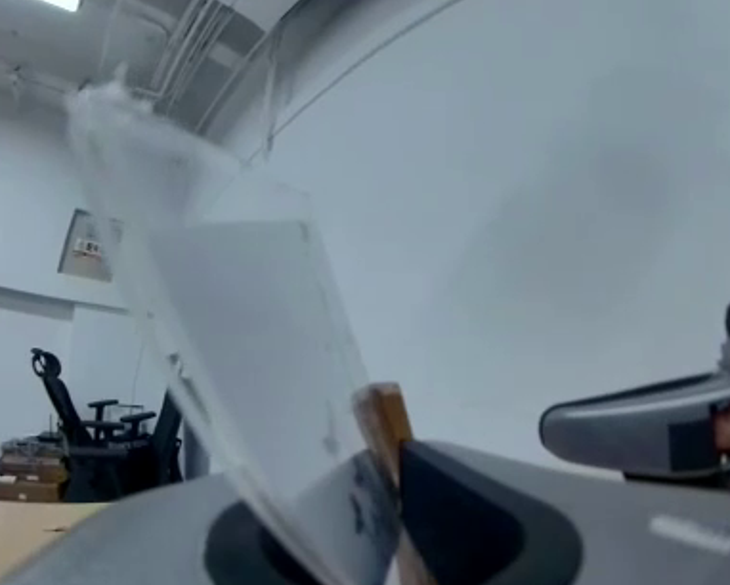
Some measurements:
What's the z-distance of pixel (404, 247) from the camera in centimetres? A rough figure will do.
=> Around 59cm
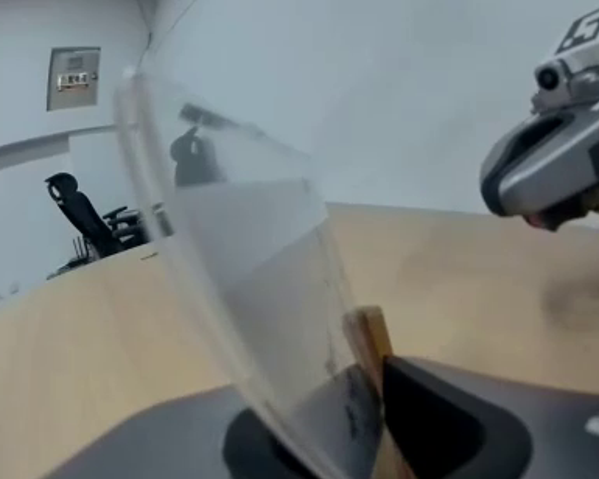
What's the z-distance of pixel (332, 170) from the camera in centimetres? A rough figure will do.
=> Around 80cm
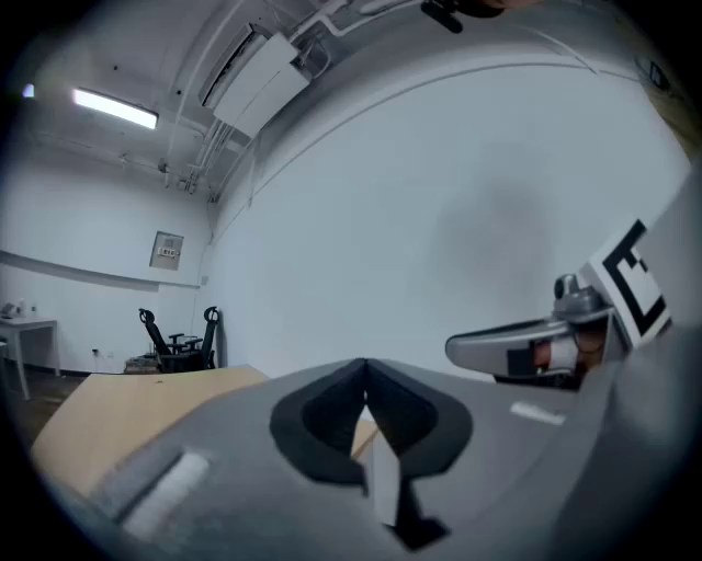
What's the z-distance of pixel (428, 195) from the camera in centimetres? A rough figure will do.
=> Around 45cm
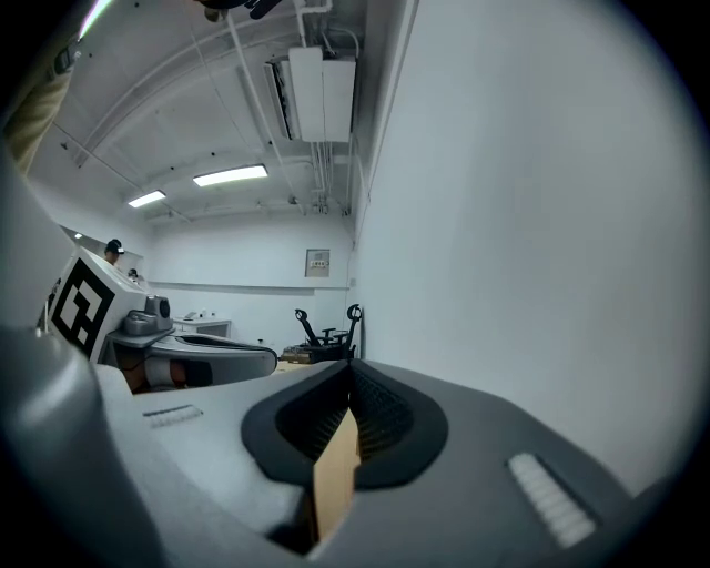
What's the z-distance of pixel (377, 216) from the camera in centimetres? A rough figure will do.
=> Around 114cm
